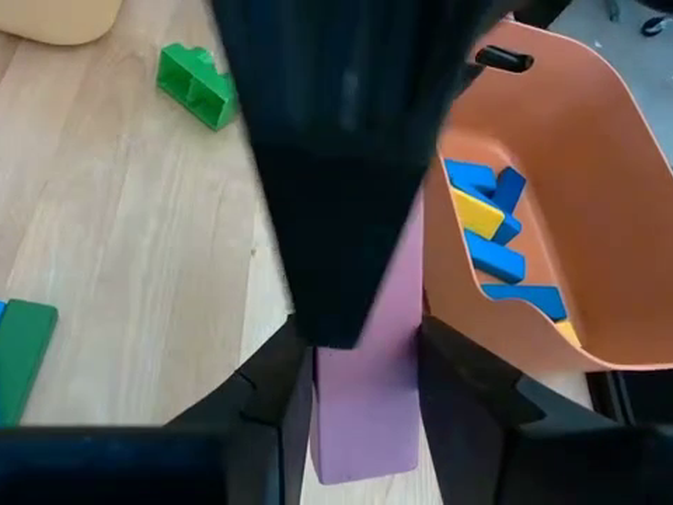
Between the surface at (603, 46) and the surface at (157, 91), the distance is 288.5 centimetres.
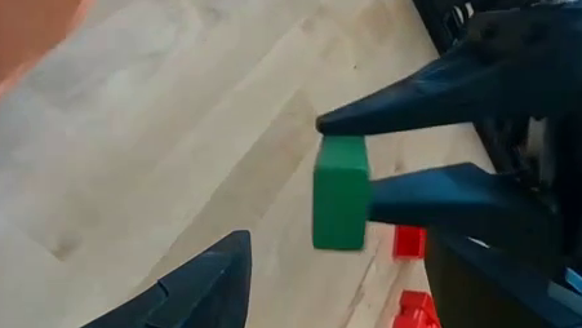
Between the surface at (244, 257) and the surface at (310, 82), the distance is 34.4 centimetres.
